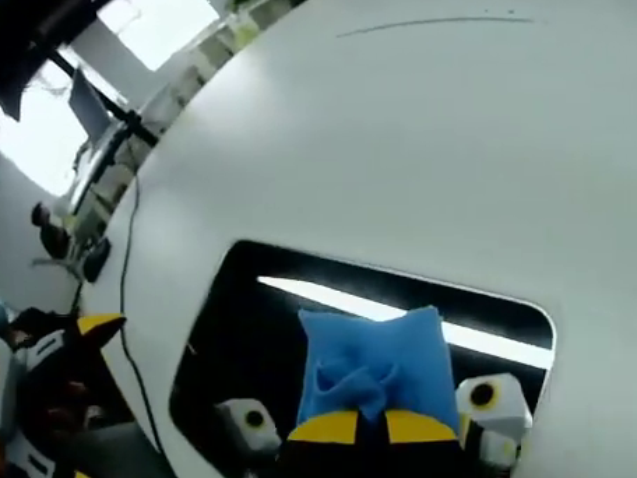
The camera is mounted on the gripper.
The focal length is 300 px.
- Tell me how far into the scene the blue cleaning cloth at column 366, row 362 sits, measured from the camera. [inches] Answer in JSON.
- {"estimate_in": 4.5}
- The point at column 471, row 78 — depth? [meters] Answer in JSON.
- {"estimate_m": 0.209}
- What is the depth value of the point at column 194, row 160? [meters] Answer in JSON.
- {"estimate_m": 0.403}
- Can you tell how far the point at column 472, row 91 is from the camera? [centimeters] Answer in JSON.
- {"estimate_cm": 20.0}
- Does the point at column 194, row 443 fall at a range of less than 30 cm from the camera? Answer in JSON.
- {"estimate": true}
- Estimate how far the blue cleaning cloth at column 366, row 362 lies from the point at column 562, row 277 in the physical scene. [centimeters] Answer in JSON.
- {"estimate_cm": 10.7}
